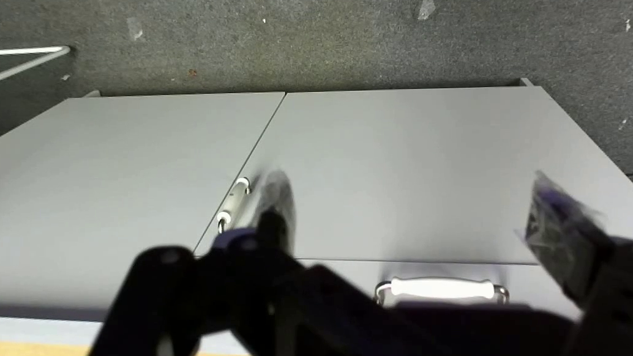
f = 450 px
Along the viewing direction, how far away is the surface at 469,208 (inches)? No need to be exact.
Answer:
24 in.
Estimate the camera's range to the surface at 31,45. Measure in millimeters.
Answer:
1091 mm.
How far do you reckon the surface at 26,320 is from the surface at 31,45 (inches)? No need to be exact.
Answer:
34 in.
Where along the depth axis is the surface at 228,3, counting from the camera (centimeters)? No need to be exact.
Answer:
99 cm.
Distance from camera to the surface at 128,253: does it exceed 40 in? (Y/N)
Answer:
N.
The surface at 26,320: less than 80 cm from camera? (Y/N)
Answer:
Y.
